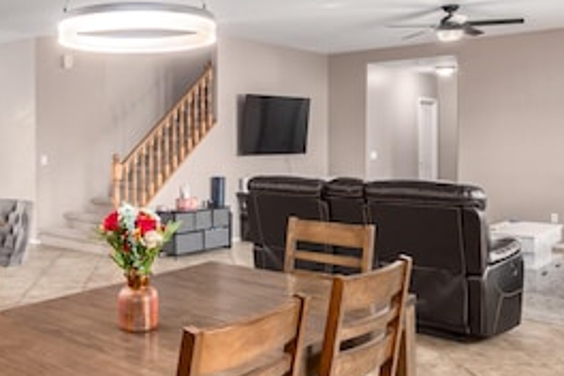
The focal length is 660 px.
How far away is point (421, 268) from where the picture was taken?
15.6 feet

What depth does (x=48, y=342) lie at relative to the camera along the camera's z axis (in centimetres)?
193

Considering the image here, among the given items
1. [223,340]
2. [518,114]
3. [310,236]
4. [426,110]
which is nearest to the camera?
[223,340]

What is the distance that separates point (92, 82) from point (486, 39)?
532 centimetres

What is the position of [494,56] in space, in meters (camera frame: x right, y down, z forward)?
(2.76, -1.79, 9.43)

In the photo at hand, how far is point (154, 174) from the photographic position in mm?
8464

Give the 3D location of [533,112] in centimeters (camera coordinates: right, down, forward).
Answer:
(315, -102, 926)

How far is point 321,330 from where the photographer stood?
2154mm

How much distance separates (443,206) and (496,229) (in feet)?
8.92

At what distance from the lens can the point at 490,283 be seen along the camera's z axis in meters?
4.65

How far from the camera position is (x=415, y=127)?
12.7 meters

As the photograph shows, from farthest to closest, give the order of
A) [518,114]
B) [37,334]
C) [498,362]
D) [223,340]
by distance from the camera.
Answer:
1. [518,114]
2. [498,362]
3. [37,334]
4. [223,340]

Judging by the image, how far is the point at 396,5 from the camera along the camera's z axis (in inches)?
278

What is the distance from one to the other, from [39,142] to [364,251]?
624cm

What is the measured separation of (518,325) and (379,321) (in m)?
3.42

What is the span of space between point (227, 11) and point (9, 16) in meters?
2.34

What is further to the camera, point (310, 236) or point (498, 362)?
point (498, 362)

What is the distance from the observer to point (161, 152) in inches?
340

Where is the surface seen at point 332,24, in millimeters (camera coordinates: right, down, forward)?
(568, -1999, 8172)

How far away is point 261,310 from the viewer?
2390 millimetres

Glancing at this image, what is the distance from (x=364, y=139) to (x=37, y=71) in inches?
207

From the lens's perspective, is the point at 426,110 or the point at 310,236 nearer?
the point at 310,236

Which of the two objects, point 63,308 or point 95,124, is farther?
point 95,124
